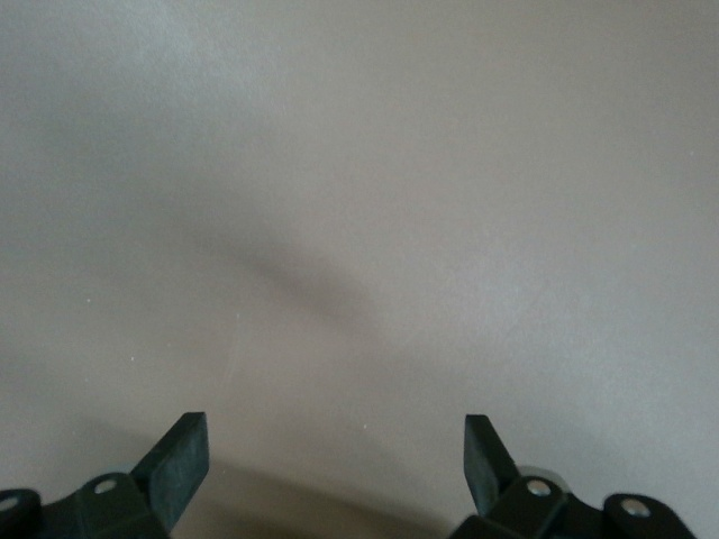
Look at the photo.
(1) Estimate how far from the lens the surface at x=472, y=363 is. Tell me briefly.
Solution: Depth: 10.4 inches.
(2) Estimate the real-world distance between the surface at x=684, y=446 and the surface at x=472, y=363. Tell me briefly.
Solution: The distance is about 5.9 inches.
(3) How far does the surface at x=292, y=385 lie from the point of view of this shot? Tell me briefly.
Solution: The camera is 10.4 inches from the surface at x=292, y=385.
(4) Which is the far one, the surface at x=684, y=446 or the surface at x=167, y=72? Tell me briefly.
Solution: The surface at x=684, y=446 is further away.
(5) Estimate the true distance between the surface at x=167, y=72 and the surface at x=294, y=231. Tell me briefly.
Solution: Close to 4.4 inches.
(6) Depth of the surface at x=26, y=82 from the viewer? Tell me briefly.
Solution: The depth is 9.4 inches.
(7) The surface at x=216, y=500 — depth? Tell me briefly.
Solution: Looks like 10.7 inches.
